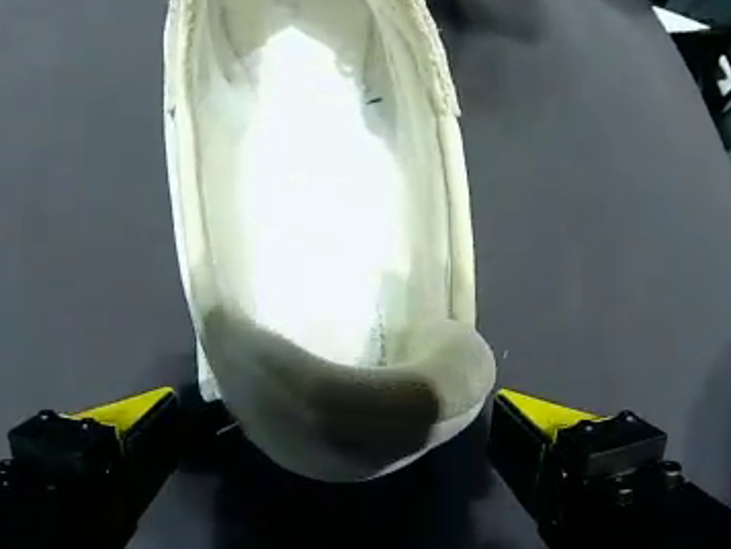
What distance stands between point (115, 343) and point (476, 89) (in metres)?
0.221

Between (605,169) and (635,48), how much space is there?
0.465 feet

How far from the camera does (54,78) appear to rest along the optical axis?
178 mm

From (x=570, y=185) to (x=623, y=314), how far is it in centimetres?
7.7

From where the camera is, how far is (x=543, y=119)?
22.3 cm

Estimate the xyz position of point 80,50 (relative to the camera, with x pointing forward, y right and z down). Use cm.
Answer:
(18.4, -16.3, -12.5)

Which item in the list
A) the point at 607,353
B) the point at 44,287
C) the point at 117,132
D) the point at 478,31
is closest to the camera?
the point at 44,287

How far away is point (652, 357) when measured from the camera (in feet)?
0.672

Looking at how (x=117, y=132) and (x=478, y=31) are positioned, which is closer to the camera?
(x=117, y=132)

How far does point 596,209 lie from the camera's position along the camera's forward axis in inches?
8.52

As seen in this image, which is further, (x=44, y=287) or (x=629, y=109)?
(x=629, y=109)

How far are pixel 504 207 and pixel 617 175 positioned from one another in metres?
0.089

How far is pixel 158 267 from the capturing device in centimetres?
17.2

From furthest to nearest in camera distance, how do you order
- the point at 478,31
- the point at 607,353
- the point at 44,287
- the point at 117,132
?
the point at 478,31 > the point at 607,353 > the point at 117,132 > the point at 44,287

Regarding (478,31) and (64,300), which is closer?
(64,300)

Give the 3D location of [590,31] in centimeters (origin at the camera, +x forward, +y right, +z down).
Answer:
(25.3, 16.9, -17.6)

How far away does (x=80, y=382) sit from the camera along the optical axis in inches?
6.12

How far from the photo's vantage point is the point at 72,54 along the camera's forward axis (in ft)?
0.600

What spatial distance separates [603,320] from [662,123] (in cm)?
16.4

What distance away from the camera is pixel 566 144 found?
8.76 inches

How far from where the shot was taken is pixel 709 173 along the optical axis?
247mm

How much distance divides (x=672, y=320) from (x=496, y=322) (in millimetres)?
126

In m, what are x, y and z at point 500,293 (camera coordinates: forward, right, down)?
(0.196, 0.063, 0.010)
